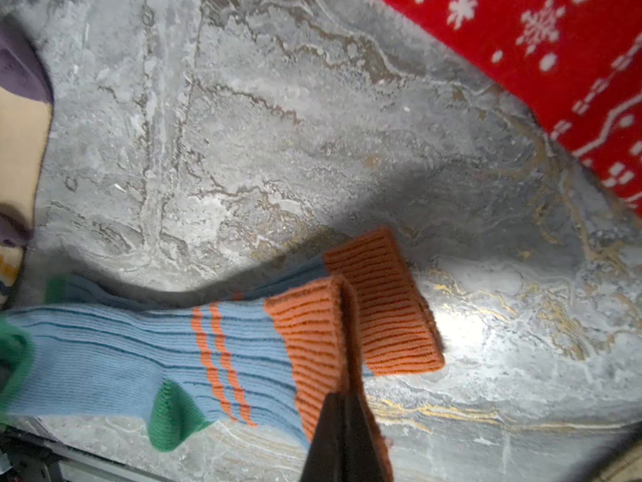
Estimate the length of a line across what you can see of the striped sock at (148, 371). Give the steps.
Real size ≈ 9.8 cm
Opposite edges: (143, 311), (156, 448)
Size in the image = √((156 − 143)² + (448 − 311)²) = 138 px
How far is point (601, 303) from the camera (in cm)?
13.1
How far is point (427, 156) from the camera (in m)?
0.142
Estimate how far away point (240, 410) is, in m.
0.208
